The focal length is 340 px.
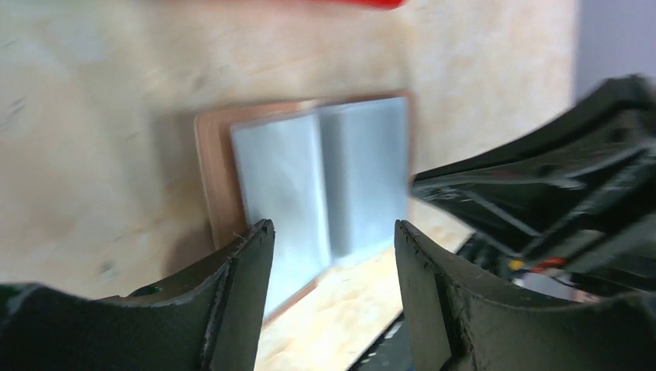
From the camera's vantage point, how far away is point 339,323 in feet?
0.764

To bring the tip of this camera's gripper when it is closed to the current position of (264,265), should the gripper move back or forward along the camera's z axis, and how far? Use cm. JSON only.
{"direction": "back", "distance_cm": 2.1}

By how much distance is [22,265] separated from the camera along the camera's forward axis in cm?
11.4

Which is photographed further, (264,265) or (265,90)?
(265,90)

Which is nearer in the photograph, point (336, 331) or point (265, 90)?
point (265, 90)

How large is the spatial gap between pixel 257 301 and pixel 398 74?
174 millimetres

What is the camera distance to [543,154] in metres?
0.179

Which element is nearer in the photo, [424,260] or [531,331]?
[531,331]

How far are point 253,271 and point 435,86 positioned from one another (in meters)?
0.207

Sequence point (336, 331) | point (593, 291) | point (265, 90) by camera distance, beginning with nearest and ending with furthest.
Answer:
point (265, 90), point (336, 331), point (593, 291)

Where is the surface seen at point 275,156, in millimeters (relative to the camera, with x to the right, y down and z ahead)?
(-27, -14, 157)

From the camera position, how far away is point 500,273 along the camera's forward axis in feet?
1.278

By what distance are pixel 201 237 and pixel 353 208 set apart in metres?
0.085

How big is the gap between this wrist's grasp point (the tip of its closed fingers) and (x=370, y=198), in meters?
0.060

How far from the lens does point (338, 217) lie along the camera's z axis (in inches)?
7.63

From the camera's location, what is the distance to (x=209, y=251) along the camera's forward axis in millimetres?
159

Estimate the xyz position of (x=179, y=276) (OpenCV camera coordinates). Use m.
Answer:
(-0.039, 0.023, 0.085)

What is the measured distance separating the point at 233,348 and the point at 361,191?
0.123 m

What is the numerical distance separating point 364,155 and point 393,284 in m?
0.125

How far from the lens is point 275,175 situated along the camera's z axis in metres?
0.159

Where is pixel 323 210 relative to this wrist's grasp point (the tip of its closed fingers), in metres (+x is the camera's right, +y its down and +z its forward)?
(-0.005, -0.005, 0.038)

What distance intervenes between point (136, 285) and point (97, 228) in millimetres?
30

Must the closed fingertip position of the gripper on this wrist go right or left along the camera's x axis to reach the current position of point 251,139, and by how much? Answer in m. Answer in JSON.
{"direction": "left", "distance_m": 0.036}

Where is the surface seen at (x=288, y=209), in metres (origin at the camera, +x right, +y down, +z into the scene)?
(-0.022, 0.012, 0.168)

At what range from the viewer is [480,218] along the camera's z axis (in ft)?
0.704

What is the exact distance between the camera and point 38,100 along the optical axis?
0.109 meters

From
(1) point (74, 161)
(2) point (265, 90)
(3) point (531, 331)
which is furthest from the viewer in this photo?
(2) point (265, 90)
